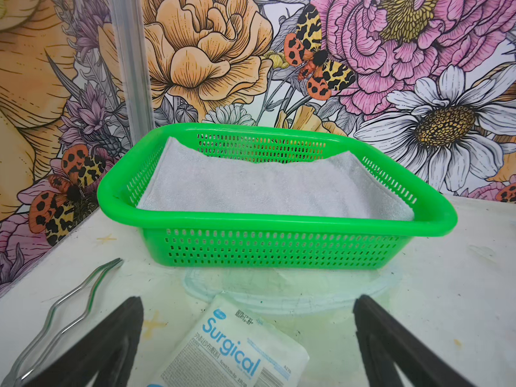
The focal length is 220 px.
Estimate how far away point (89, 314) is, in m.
0.202
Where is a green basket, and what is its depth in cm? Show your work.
Position in the image: (210, 239)
Edges: (97, 193), (445, 199)
Size in the image = √((445 - 97)² + (199 - 193)²) = 348 px
Actual size ≈ 36.4 cm
Distance = focal length × actual size / size in the image = 220 × 36.4 / 348 = 23.0 cm
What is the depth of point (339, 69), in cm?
42.2
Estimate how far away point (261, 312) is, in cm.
22.0
